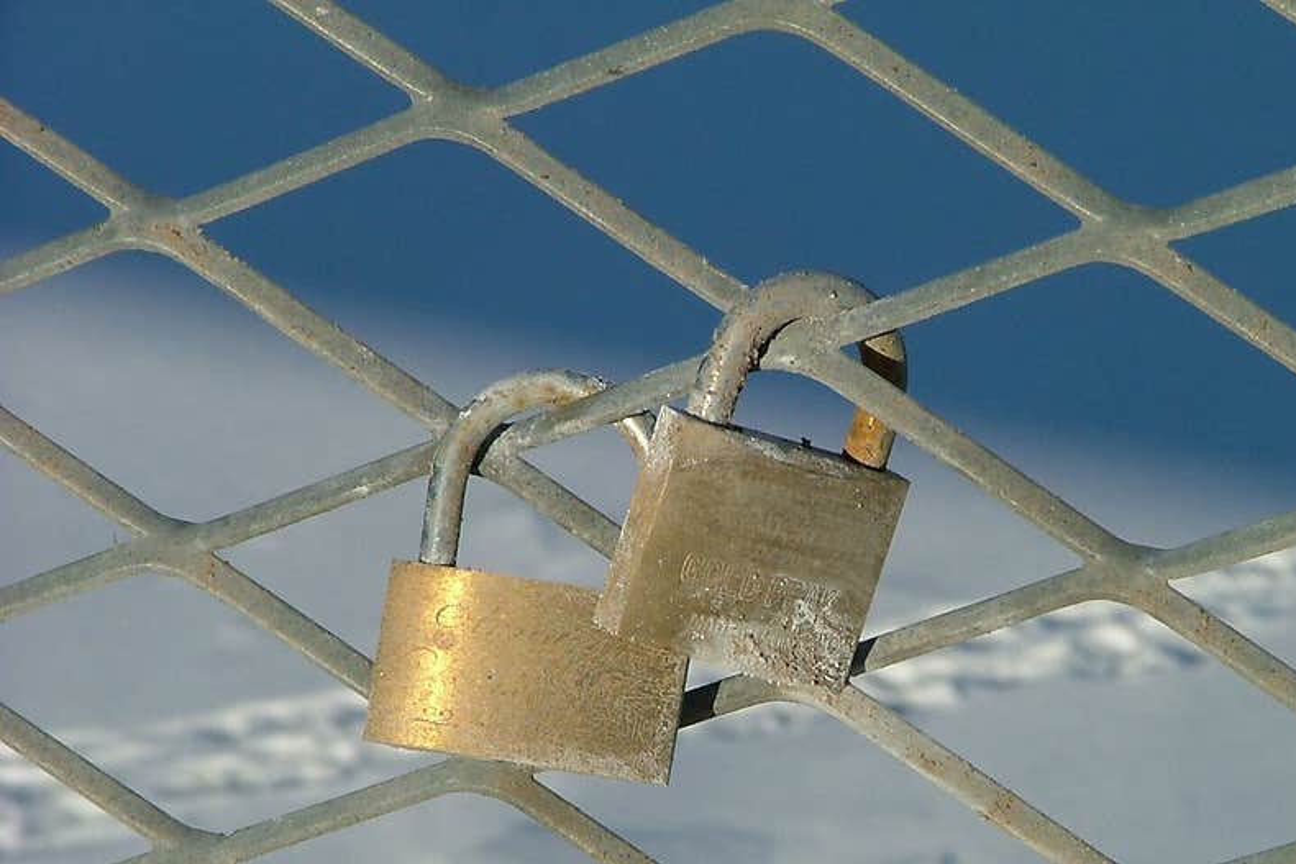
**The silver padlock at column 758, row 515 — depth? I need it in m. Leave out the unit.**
0.409

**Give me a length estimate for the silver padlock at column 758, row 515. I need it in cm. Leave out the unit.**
5.1

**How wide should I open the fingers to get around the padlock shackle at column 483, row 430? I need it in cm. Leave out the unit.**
2.4

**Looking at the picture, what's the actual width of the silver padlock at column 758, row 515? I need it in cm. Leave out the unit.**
3.3

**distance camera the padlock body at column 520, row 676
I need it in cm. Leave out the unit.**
42.5

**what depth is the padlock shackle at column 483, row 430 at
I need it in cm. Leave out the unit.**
43.7

